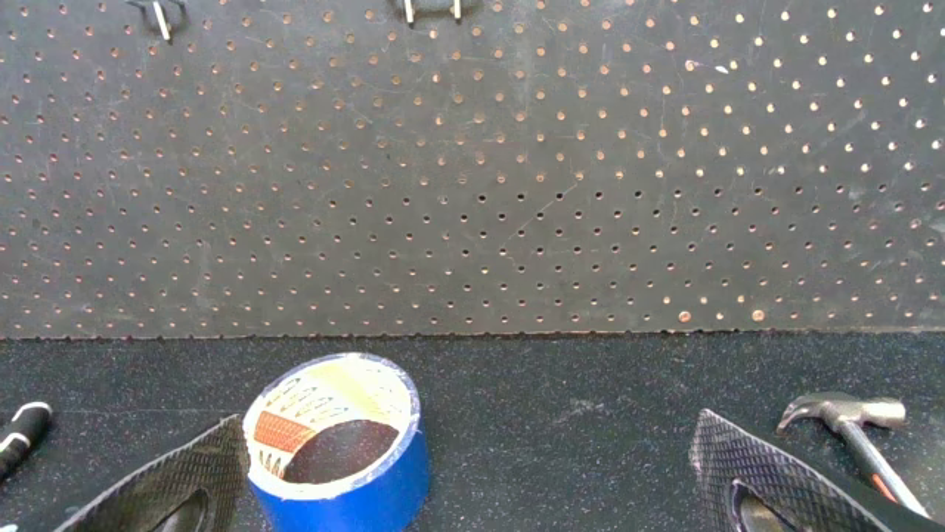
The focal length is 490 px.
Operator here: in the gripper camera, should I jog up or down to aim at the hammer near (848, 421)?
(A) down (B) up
A
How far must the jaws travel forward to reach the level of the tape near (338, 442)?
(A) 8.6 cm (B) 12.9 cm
B
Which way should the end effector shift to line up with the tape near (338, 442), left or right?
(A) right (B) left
B
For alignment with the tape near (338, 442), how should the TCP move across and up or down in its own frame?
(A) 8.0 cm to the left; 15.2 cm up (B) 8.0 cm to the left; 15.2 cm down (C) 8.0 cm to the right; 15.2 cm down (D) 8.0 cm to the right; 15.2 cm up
B
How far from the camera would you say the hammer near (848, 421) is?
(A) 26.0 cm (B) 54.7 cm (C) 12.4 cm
A
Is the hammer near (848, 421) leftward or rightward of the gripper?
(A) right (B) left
A
